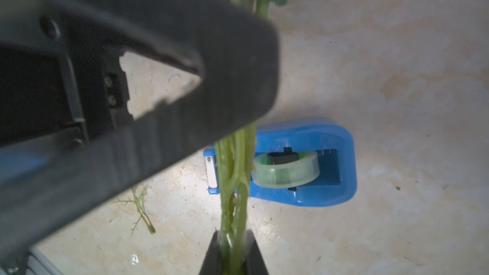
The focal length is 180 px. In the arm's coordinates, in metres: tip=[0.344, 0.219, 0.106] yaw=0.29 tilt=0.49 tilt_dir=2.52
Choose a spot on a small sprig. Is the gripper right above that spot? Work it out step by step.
Small sprig: at (139, 199)
Going straight down, the gripper lands at: (263, 174)
Error right in the picture ~ -0.160 m
Error up in the picture ~ -0.048 m
Picture right, in the arm's axes = (cos(yaw), sin(yaw)) = (cos(0.29), sin(0.29)) = (0.958, 0.286)
Picture up, in the arm's axes = (-sin(yaw), cos(yaw)) = (-0.286, 0.958)
Move = error right * picture right + error up * picture up = -0.160 * (0.958, 0.286) + (-0.048) * (-0.286, 0.958) = (-0.140, -0.092) m
New position = tip + move = (0.344, 0.219) + (-0.140, -0.092) = (0.204, 0.127) m
Distance to move = sqrt((-0.140)**2 + (-0.092)**2) = 0.168 m
Lined up (within 0.02 m)? 0.168 >= 0.02, so no
